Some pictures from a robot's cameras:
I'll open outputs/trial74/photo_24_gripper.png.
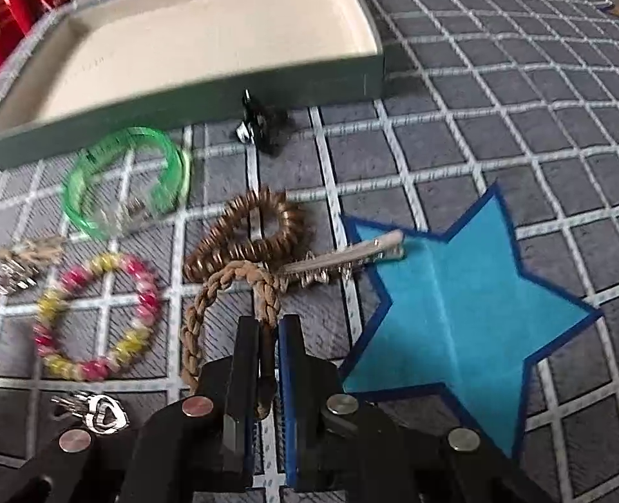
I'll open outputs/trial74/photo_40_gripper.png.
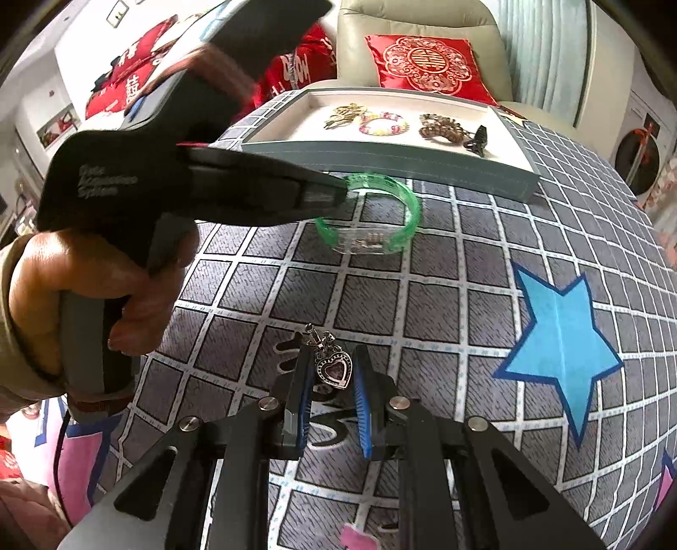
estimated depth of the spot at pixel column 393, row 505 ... 8.9 centimetres
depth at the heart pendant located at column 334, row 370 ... 12.5 centimetres
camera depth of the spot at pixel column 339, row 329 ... 14.3 centimetres
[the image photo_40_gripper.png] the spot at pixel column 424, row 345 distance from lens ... 13.2 centimetres
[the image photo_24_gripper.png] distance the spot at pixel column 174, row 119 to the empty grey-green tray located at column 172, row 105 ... 1.1 centimetres
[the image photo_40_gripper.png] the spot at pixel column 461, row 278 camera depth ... 15.2 centimetres
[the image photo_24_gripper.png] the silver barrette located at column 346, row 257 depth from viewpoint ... 17.4 centimetres
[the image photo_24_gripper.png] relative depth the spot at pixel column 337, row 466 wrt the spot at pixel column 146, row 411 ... -8.3 centimetres
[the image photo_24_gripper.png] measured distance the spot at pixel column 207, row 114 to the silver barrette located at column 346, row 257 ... 12.2 centimetres
